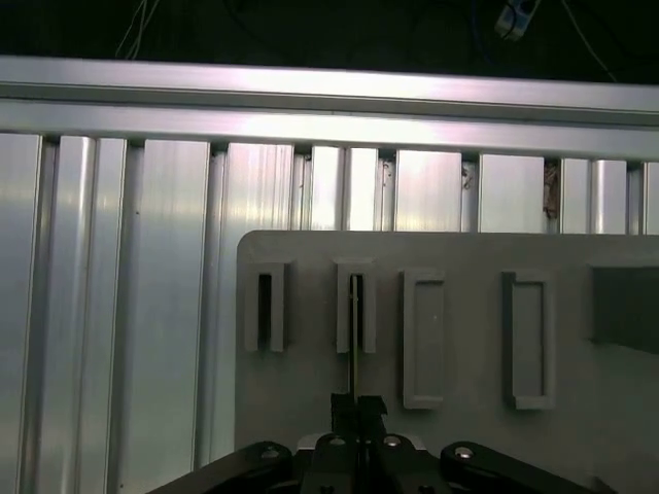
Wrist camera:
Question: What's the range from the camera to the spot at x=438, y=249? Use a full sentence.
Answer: The camera sees the spot at x=438, y=249 at a depth of 18.4 centimetres.

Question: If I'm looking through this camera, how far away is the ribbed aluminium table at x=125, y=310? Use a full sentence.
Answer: Measured from the camera, the ribbed aluminium table at x=125, y=310 is 19.1 centimetres away.

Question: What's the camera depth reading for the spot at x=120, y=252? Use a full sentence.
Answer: From where the picture was taken, the spot at x=120, y=252 is about 19.2 centimetres away.

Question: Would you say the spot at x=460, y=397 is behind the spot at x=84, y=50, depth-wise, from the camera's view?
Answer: no

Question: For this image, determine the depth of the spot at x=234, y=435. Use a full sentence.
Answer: The range from the camera to the spot at x=234, y=435 is 18.2 centimetres.

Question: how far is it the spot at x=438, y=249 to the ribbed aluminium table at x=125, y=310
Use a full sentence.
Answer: As the crow flies, the spot at x=438, y=249 to the ribbed aluminium table at x=125, y=310 is 14.8 centimetres.

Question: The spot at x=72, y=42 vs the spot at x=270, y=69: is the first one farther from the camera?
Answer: yes

